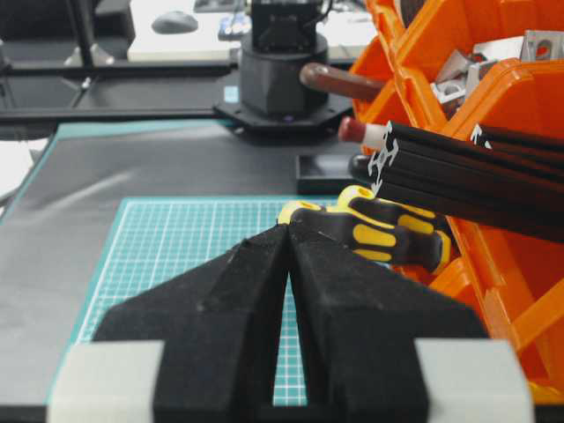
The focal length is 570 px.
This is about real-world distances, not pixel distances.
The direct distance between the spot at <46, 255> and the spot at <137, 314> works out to 45.9 centimeters.
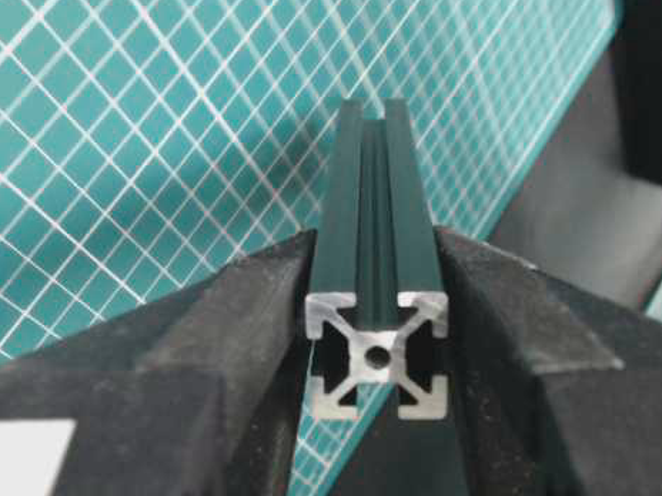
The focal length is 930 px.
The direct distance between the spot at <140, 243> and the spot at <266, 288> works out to 12.2 centimeters.
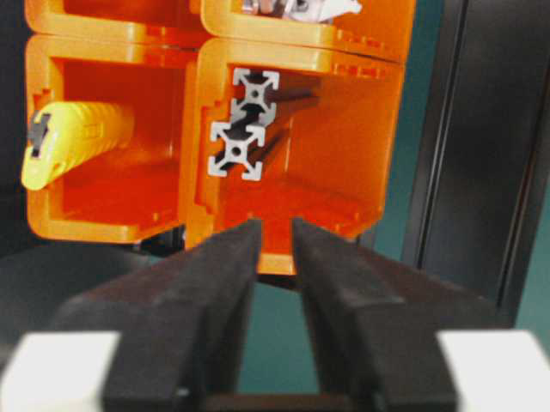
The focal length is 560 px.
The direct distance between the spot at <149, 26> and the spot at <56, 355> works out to 25.1 centimeters.
